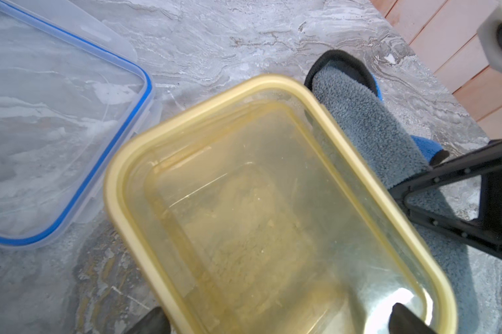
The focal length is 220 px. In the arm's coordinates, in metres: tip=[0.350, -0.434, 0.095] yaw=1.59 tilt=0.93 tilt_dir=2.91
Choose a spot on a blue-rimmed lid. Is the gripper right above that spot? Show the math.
Blue-rimmed lid: pixel (57, 98)
Where the gripper would land: (245, 307)
Gap right in the picture ≈ -0.152 m
Gap up in the picture ≈ 0.134 m
Picture right, in the arm's axes = (cos(yaw), sin(yaw)) = (cos(1.59), sin(1.59)) = (-0.019, 1.000)
Picture up, in the arm's axes = (-sin(yaw), cos(yaw)) = (-1.000, -0.019)
Move = gap right × picture right + gap up × picture up = -0.152 × (-0.019, 1.000) + 0.134 × (-1.000, -0.019) = (-0.131, -0.155) m
Target = tip + move = (0.350, -0.434) + (-0.131, -0.155) = (0.219, -0.589) m
Distance to move = √((-0.131)² + (-0.155)²) = 0.203 m
Lined up (within 0.02 m)? 0.203 ≥ 0.02, so no
